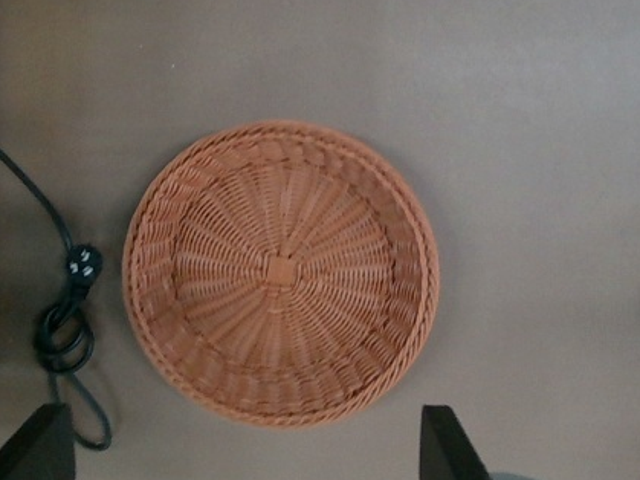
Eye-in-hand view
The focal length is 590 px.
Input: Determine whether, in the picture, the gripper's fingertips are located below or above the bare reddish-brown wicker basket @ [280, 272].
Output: below
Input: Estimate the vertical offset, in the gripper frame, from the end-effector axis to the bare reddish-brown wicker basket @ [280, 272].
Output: 6.6 cm down
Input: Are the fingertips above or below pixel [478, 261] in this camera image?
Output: below
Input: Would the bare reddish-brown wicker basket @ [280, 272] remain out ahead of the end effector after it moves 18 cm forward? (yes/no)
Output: yes
